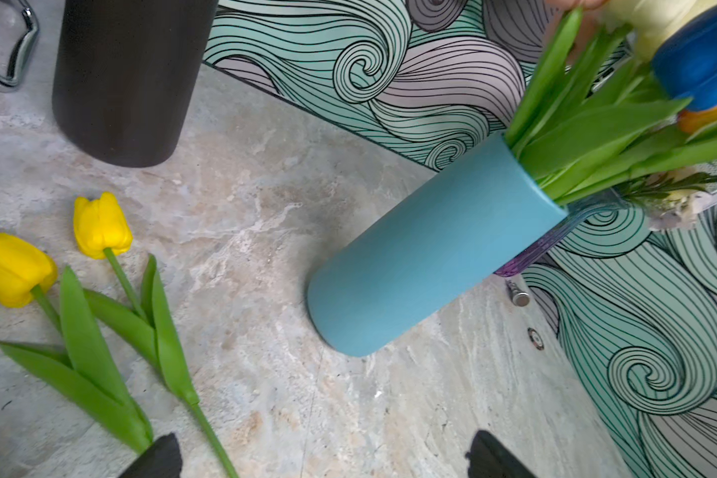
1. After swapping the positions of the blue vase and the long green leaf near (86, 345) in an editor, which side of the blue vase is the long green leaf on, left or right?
right
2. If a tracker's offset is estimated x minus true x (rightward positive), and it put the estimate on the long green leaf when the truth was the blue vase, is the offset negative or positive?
negative
